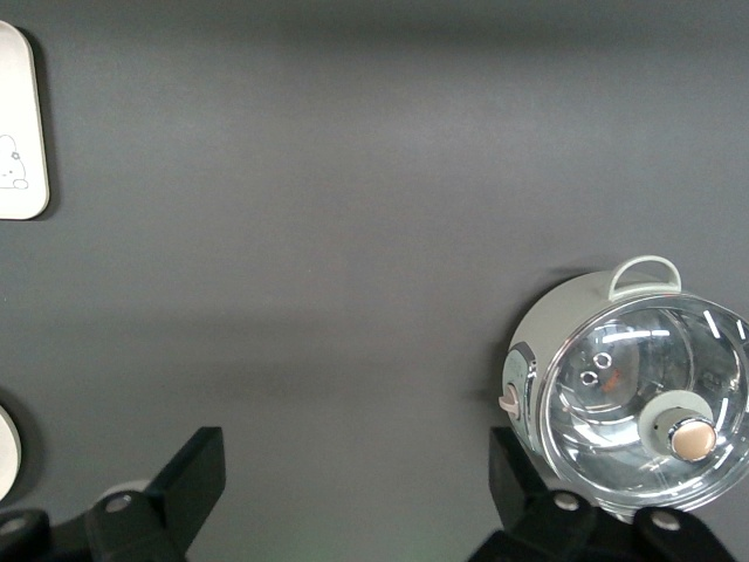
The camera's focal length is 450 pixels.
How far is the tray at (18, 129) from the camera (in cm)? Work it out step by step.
Actual size ≈ 20.7 cm
Opposite edges: (25, 36), (25, 219)
Apparent size = 219 - 36 = 183 px
Depth = focal length * actual size / apparent size = 450 * 20.7 / 183 = 50.9 cm
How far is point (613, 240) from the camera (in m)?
0.550
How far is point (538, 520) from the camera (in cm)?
10.0
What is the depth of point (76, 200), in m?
0.548
